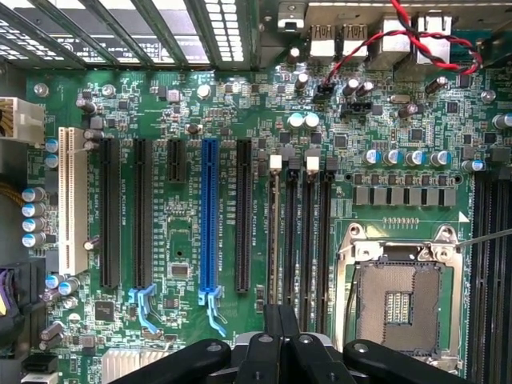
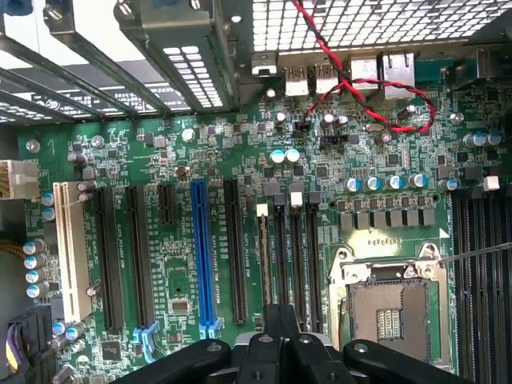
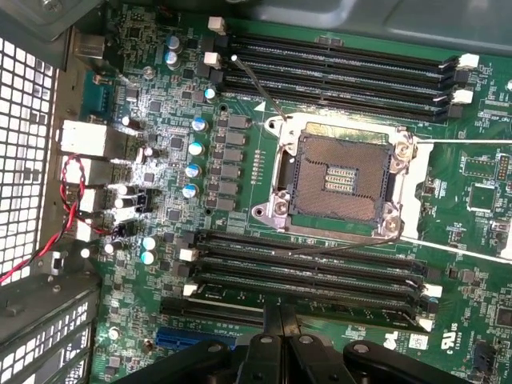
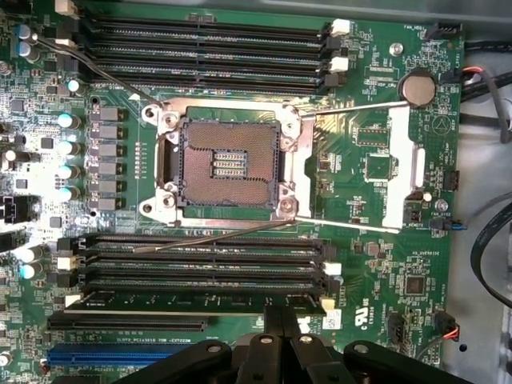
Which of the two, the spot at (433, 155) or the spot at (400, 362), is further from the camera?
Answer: spot at (433, 155)
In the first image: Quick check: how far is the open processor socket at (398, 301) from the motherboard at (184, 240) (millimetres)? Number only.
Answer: 138
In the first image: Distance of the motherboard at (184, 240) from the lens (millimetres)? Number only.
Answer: 196
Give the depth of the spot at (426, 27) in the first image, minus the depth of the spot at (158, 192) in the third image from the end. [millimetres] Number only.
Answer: -45
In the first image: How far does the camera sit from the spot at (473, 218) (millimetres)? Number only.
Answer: 192
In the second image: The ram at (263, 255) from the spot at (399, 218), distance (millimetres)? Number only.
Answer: 89
